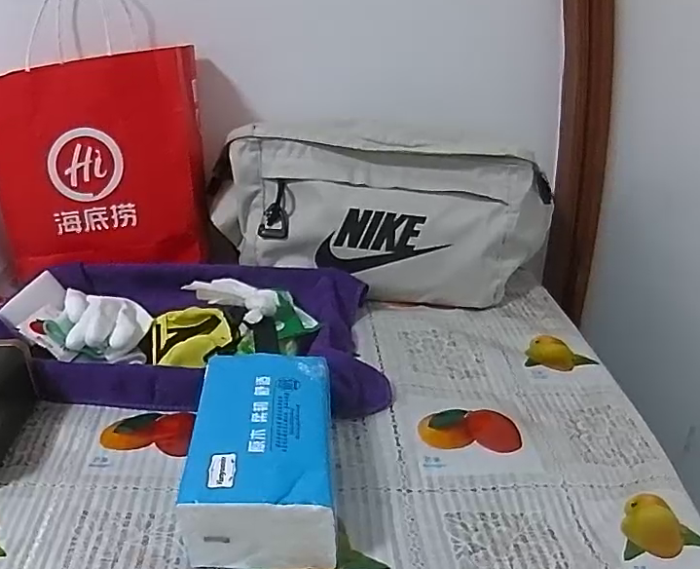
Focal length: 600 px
[request] Let me check the distance from the blue tissue pack at column 264, row 443 to the spot at pixel column 269, row 433.
[reply] About 1.2cm.
[request] Let me check the distance from the spot at pixel column 404, row 76 to the spot at pixel column 138, row 194.
[reply] About 36.6cm.
[request] Let me check the distance from the spot at pixel column 52, row 178 to the spot at pixel column 10, row 405.
[reply] About 29.8cm.
[request] Let me check the distance from the spot at pixel column 503, row 175 to the spot at pixel column 265, row 389.
[reply] About 39.8cm.
[request] Estimate how far from the lens the blue tissue pack at column 264, row 443 is.
[reply] About 33.9cm.
[request] Let me know whether the spot at pixel column 269, row 433 is farther from the camera than 80cm.
[reply] No.
